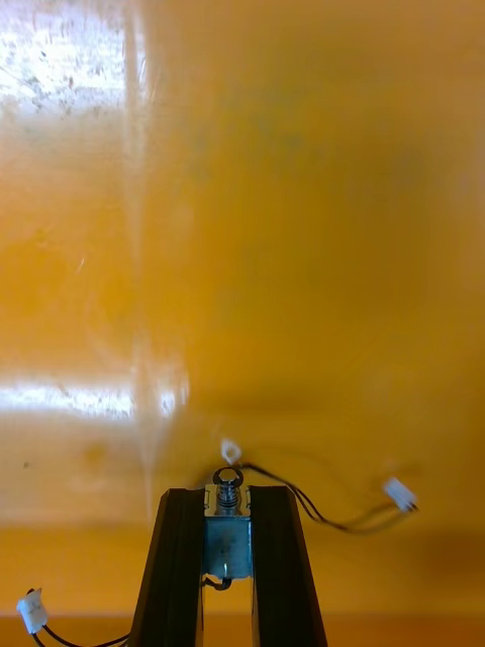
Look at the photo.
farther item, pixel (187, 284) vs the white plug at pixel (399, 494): the white plug at pixel (399, 494)
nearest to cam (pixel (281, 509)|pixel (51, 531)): pixel (281, 509)
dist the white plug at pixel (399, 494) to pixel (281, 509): 5.8 centimetres
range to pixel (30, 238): 9.5 centimetres
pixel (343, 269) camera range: 10.0 centimetres
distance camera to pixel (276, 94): 8.3 centimetres
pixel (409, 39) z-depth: 8.0 centimetres
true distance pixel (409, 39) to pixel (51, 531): 17.5 centimetres
